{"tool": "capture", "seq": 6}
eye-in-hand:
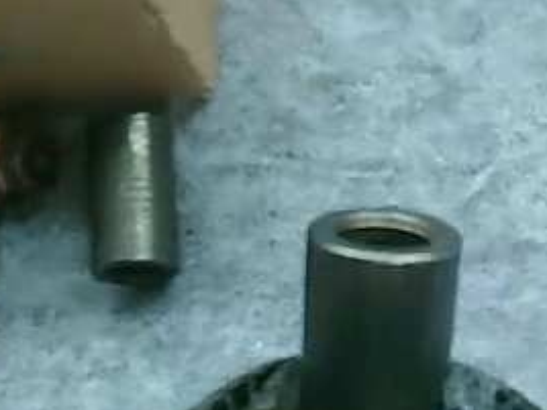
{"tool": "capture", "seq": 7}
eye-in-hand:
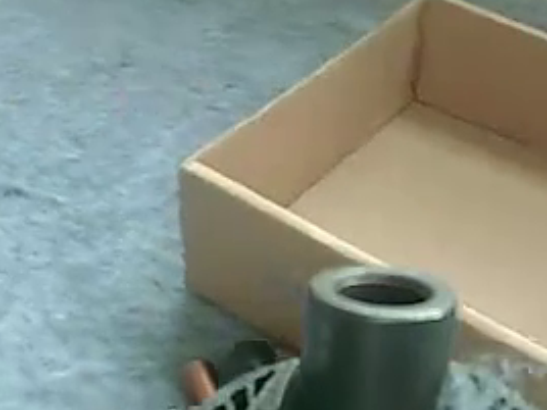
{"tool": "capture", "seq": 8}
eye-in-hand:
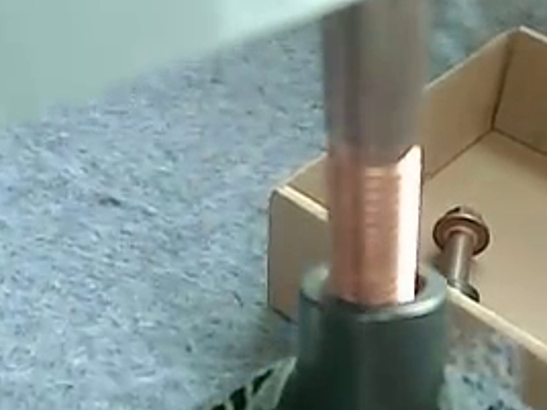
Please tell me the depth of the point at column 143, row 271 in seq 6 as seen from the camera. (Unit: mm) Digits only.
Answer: 207
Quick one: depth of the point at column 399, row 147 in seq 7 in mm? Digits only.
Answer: 374
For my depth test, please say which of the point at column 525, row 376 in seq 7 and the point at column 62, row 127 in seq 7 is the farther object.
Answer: point at column 62, row 127 in seq 7
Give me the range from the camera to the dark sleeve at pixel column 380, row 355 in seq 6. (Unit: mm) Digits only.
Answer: 104
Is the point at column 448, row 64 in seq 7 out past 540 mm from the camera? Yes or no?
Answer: No.
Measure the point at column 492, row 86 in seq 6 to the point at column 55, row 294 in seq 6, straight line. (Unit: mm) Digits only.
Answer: 108
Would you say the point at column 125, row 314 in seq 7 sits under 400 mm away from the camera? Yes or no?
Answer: Yes.
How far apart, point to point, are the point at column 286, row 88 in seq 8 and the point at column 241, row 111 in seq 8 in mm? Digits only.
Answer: 28
